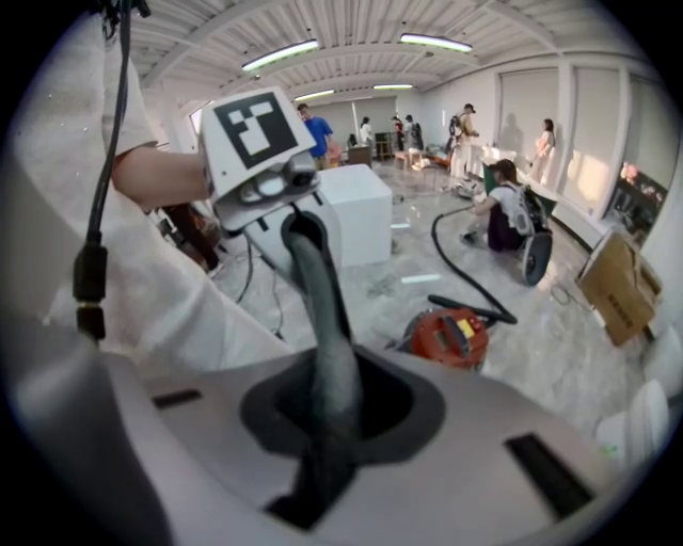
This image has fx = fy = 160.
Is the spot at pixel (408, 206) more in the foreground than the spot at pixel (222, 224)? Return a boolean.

false

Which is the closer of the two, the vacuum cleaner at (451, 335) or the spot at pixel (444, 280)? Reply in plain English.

It's the vacuum cleaner at (451, 335).

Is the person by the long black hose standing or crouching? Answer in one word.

Crouching

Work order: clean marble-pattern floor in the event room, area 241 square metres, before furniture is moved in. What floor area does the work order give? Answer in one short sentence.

The work order gives an area of 241 square metres.

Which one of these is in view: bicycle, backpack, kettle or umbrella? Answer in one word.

Backpack

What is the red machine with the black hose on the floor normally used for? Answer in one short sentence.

It is normally used to suck up dust and dirt.

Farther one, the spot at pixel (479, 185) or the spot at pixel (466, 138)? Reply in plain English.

The spot at pixel (466, 138) is further.

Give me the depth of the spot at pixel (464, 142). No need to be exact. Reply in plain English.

2.7 meters or so.

